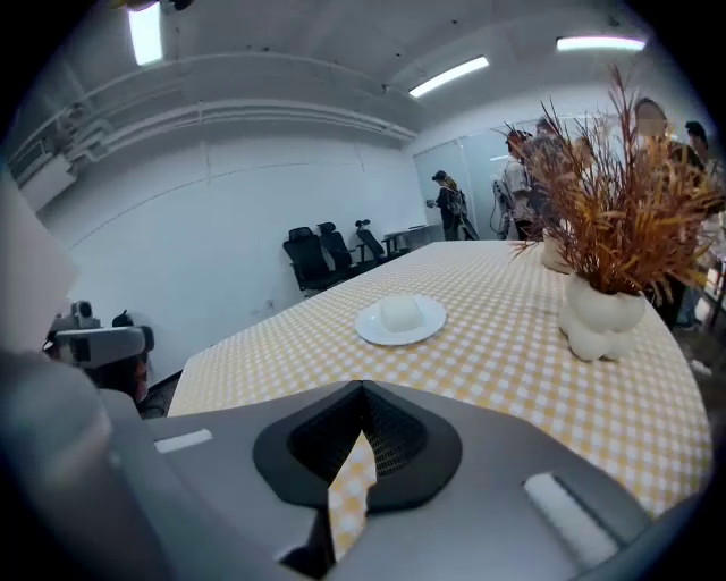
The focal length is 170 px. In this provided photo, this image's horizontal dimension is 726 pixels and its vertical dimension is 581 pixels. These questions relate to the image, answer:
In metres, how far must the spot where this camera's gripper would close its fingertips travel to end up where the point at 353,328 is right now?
0.208

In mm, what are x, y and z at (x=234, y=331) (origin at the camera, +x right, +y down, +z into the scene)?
(-1656, 496, 1856)

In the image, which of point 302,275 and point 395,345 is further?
point 302,275

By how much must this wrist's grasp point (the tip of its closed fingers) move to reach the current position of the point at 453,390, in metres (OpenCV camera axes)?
(0.100, 0.049, 0.046)

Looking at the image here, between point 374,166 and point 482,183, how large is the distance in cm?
198.1

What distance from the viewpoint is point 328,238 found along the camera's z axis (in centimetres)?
233.0

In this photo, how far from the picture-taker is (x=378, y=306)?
0.358m

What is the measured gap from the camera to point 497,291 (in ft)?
0.991

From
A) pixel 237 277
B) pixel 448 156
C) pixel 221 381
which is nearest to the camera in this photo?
pixel 221 381

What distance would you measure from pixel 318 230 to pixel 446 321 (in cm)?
241.6

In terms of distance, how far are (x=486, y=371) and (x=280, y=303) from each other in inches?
94.10

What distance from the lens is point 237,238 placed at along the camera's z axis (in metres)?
1.752

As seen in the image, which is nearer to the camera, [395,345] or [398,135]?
[395,345]

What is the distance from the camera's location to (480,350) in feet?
0.621

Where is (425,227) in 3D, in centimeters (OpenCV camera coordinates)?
(134.4, -142.5, 346.7)

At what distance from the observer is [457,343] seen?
214 mm

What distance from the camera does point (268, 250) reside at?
6.545 feet

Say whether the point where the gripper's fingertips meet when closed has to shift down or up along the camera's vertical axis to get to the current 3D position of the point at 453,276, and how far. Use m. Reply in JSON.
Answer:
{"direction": "up", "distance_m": 0.098}

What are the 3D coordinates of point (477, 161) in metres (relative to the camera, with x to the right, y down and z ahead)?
(1.973, -2.298, 2.233)

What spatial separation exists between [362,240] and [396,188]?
1515mm

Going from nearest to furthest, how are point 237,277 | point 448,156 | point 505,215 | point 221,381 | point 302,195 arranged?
1. point 221,381
2. point 505,215
3. point 237,277
4. point 302,195
5. point 448,156

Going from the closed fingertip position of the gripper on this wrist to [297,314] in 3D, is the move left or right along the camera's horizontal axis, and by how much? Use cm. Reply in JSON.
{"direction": "left", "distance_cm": 16.7}

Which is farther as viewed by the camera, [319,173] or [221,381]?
[319,173]

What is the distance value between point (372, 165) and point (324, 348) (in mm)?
3531

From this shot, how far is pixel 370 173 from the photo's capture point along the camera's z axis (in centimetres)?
275.7

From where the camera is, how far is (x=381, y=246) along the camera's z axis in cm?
284.5

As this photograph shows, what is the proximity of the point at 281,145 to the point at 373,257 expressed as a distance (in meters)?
2.173
